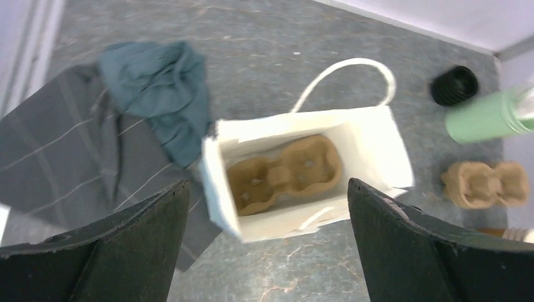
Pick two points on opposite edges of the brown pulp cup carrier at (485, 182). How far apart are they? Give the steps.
Physical size: about 10.2 cm
Opposite edges: (485, 163), (485, 207)
Apparent size = 207 - 163 = 44 px
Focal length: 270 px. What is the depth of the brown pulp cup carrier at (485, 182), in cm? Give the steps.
Distance from the camera = focal length * physical size / apparent size = 270 * 10.2 / 44 = 62.6 cm
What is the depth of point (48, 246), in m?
0.066
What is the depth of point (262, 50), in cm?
59.6
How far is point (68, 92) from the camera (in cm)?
41.9
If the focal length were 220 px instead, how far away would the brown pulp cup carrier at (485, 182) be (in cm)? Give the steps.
Distance from the camera = focal length * physical size / apparent size = 220 * 10.2 / 44 = 51.0 cm
